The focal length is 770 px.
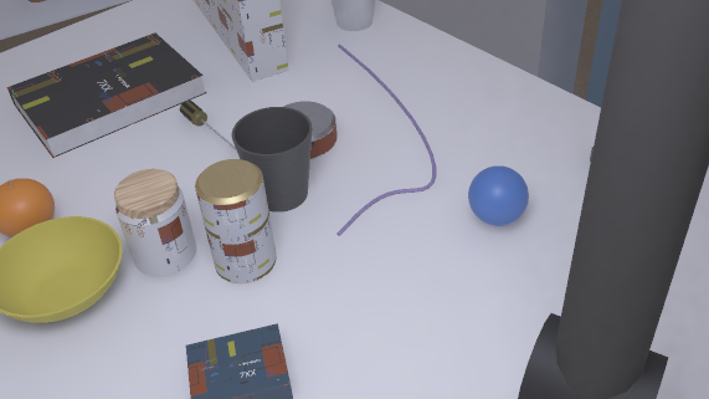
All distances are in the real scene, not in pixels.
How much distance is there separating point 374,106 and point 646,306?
0.65m

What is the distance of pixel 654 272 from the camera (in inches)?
16.39

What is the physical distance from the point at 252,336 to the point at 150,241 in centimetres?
15.0

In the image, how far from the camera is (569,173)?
3.008 ft

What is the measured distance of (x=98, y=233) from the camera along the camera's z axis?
0.84m

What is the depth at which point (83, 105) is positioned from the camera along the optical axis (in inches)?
40.16

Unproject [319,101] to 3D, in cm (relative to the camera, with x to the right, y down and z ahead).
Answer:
(-4.8, -13.5, 105.2)

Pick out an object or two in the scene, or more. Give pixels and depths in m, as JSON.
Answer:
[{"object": "jar", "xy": [155, 221], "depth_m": 0.775}, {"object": "ball", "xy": [498, 195], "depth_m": 0.814}, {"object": "cup", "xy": [273, 139], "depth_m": 0.906}]

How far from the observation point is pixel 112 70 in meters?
1.08

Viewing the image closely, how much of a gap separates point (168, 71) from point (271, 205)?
0.31 meters

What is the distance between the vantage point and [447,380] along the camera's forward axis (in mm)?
718

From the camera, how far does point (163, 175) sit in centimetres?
79.7

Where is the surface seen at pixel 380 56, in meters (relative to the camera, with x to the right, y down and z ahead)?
(0.039, -0.212, 1.127)

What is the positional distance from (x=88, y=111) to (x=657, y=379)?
782 mm

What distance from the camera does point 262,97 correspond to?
3.494 ft

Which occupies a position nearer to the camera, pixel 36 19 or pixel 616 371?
pixel 616 371
